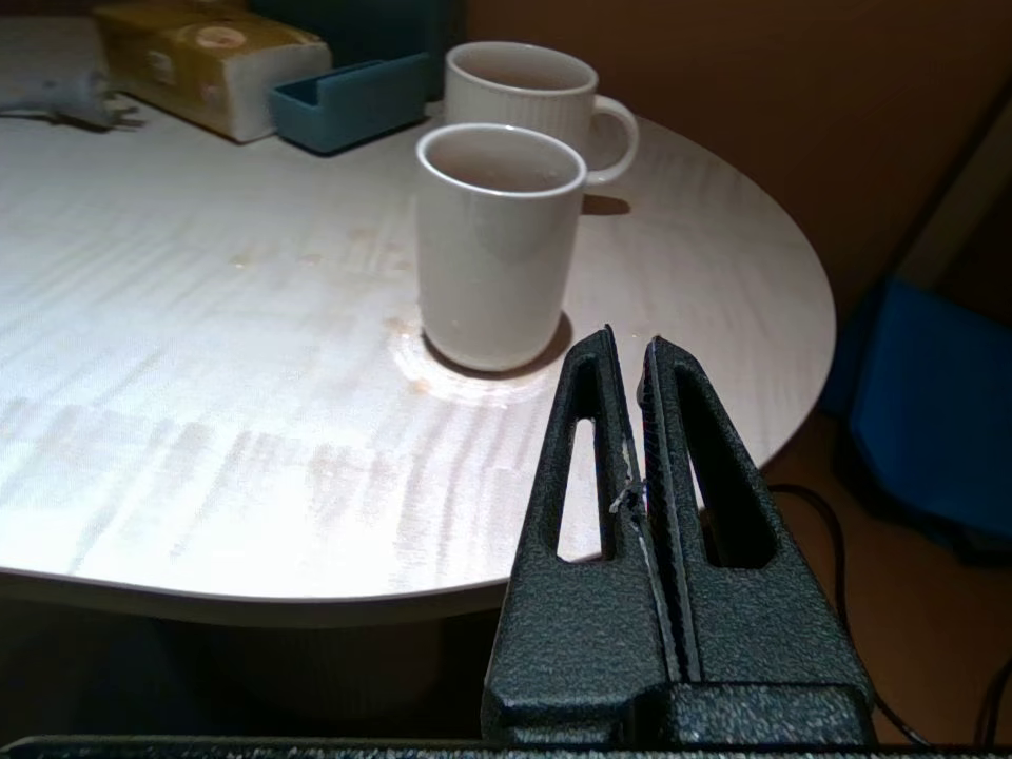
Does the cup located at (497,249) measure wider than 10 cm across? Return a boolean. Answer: False
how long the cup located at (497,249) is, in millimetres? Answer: Approximately 116 mm
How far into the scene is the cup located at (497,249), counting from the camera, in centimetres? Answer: Approximately 27.6 cm
